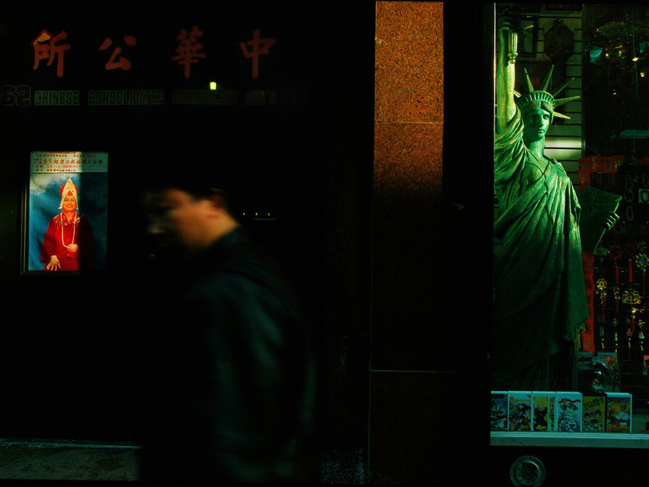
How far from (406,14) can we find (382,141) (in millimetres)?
911

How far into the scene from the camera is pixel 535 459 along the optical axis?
399cm

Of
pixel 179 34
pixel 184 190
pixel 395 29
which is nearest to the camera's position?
pixel 184 190

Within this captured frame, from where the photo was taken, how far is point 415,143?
12.9ft

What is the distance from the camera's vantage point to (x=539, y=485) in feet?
13.0

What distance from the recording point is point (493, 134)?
3940 millimetres

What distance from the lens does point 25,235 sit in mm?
4979

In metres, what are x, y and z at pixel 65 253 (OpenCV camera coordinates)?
(-2.25, 0.09, 4.95)

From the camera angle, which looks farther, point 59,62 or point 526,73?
point 59,62

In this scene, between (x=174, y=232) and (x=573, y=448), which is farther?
(x=573, y=448)

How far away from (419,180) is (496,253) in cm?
81

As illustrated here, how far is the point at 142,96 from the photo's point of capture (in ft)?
16.1

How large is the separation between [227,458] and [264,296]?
58 centimetres

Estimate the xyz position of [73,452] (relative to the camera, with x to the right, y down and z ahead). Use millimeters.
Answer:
(-2092, 1744, 4759)

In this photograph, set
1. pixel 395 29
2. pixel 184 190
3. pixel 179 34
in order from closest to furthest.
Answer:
pixel 184 190 < pixel 395 29 < pixel 179 34

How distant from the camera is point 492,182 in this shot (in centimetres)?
388

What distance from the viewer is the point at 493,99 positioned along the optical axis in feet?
13.0

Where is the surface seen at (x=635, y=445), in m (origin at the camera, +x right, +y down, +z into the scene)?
(2.23, 1.45, 4.01)

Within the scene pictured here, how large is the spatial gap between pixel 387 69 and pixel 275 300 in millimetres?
2377

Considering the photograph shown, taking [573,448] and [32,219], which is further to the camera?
[32,219]

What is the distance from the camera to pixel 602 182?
424 centimetres

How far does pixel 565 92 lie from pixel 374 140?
5.10 feet

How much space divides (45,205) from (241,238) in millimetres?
3494
